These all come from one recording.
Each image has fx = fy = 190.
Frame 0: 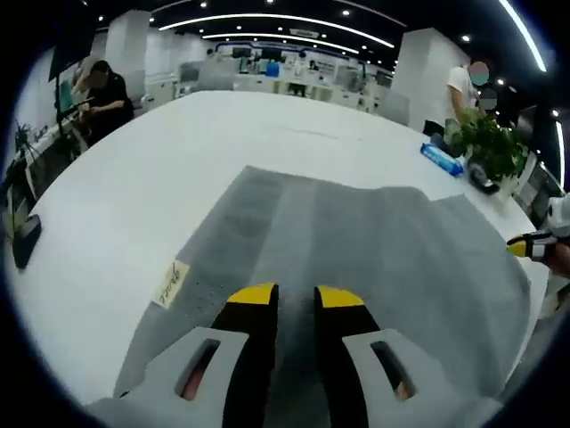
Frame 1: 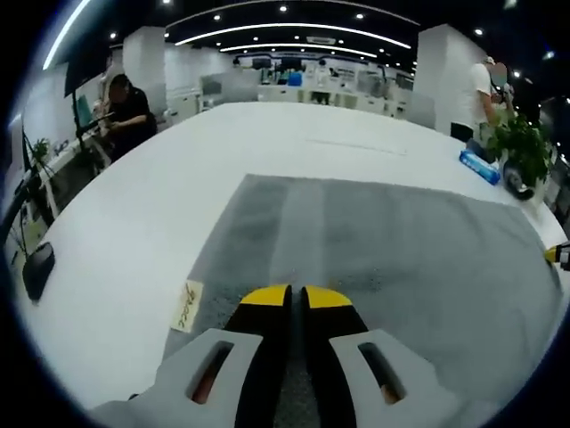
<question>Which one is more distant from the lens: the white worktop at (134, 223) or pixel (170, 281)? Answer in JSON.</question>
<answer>{"value": "white worktop at (134, 223)"}</answer>
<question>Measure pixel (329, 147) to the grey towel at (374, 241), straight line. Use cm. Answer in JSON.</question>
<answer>{"value_cm": 23.3}</answer>
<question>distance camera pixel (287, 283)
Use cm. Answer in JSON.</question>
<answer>{"value_cm": 12.1}</answer>
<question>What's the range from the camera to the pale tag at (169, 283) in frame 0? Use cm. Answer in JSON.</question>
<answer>{"value_cm": 10.9}</answer>
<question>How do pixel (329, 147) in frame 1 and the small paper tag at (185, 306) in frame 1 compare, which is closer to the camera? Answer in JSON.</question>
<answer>{"value": "small paper tag at (185, 306) in frame 1"}</answer>
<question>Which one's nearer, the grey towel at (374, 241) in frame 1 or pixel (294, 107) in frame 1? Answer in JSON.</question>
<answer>{"value": "grey towel at (374, 241) in frame 1"}</answer>
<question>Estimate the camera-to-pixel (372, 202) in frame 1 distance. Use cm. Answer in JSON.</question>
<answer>{"value_cm": 20.0}</answer>
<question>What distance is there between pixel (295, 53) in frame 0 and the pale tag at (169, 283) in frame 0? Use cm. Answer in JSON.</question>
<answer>{"value_cm": 597.7}</answer>
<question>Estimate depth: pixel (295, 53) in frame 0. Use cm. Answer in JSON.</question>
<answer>{"value_cm": 408.3}</answer>
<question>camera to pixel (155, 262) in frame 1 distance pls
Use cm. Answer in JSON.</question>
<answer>{"value_cm": 12.6}</answer>
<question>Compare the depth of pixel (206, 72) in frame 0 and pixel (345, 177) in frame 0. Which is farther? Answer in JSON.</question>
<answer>{"value": "pixel (206, 72) in frame 0"}</answer>
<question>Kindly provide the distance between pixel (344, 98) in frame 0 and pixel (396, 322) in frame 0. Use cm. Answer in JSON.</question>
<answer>{"value_cm": 277.6}</answer>
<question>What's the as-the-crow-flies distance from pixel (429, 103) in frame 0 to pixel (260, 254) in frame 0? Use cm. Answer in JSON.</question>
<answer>{"value_cm": 334.8}</answer>
